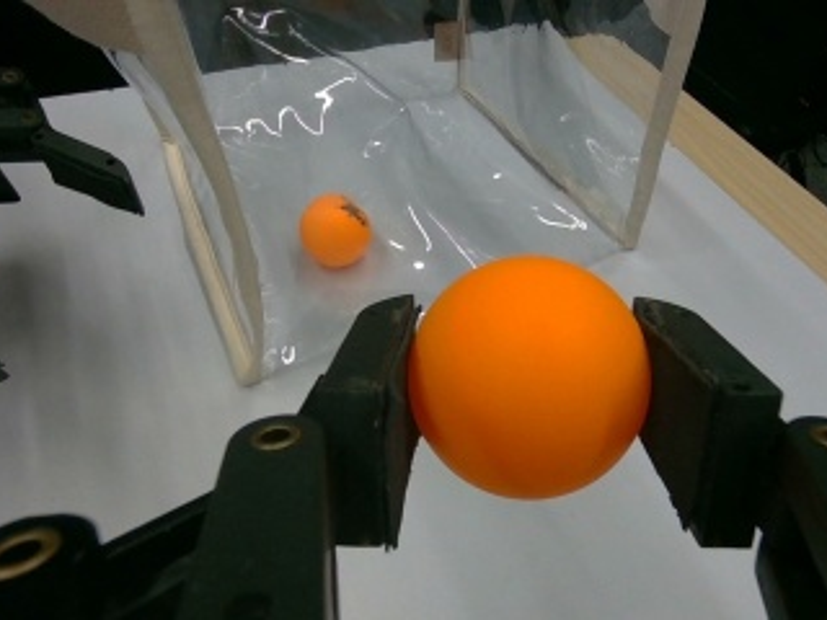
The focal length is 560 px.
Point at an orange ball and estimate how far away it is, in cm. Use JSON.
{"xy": [334, 223], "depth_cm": 30.4}
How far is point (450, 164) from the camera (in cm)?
39.6
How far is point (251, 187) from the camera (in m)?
0.357
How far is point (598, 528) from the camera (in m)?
0.250
